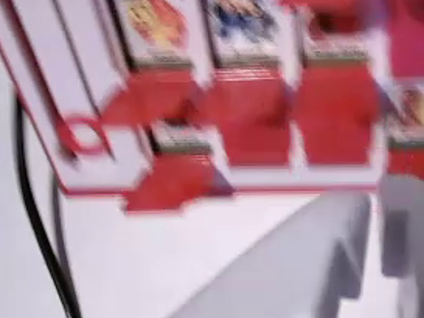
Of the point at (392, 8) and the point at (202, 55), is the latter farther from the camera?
yes

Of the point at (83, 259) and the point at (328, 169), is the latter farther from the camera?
no

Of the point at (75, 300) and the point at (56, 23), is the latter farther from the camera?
no

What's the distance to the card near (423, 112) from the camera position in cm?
roughly 19cm

